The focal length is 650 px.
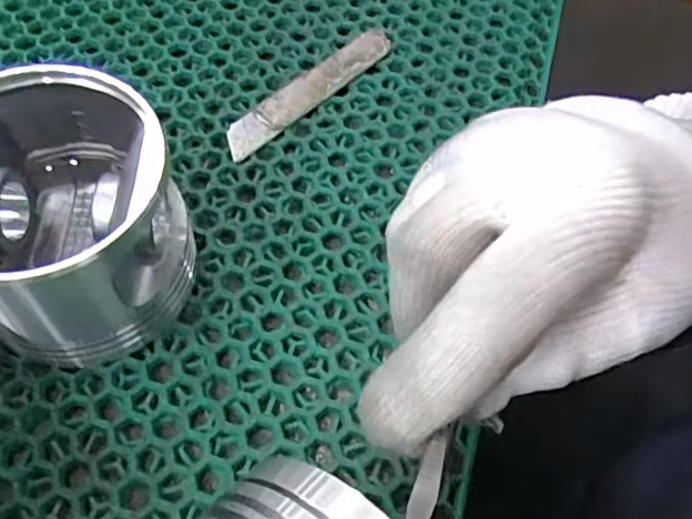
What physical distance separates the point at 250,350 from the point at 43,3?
0.224 metres

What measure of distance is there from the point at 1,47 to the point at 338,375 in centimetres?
23.4

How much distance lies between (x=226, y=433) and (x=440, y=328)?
0.107 m

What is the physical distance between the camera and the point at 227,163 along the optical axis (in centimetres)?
27.8

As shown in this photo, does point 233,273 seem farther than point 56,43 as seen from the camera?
No

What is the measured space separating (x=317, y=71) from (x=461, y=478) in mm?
210

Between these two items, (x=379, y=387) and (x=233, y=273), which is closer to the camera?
(x=379, y=387)

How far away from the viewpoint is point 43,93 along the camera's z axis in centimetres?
21.6

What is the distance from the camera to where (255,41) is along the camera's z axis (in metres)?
0.320

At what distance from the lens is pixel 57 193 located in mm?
247

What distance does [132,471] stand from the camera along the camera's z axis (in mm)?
209

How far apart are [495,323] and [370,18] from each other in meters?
0.236

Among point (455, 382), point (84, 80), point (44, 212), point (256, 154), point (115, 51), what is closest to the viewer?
point (455, 382)

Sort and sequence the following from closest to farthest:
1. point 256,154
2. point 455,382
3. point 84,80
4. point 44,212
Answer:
point 455,382 → point 84,80 → point 44,212 → point 256,154

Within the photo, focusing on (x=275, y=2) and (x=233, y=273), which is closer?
(x=233, y=273)

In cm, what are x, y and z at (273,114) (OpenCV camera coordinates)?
(-3.3, -6.5, 29.2)

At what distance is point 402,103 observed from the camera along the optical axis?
300mm

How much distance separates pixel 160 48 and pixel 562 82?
22.7 centimetres

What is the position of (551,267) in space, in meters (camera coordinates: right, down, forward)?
(0.044, 0.002, 0.139)

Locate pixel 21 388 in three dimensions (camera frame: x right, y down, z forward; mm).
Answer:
(-112, 45, 224)

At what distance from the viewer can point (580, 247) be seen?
141mm

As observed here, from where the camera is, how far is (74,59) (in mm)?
312

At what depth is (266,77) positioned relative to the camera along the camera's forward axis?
0.307 meters
